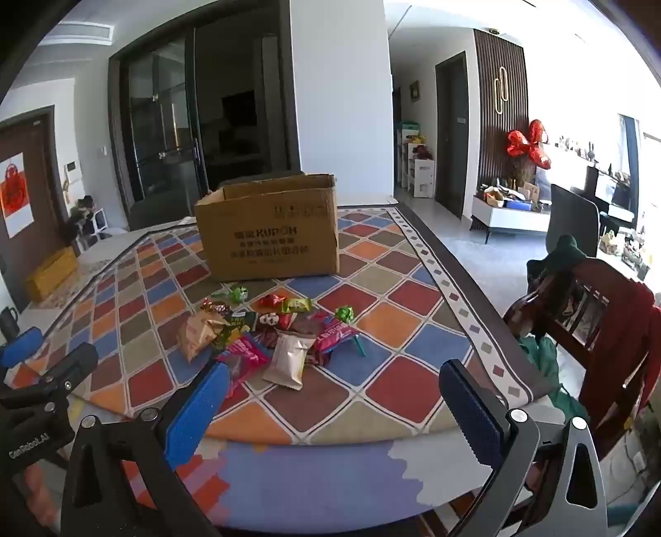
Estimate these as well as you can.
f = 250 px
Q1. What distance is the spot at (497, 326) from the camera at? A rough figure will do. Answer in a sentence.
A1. The spot at (497, 326) is at a depth of 295 millimeters.

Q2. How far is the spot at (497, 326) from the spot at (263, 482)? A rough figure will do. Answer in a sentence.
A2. The distance separating the spot at (497, 326) and the spot at (263, 482) is roughly 332 millimeters.

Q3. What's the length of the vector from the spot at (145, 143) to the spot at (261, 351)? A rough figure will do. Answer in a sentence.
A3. distance from the spot at (145, 143) to the spot at (261, 351) is roughly 2134 millimeters

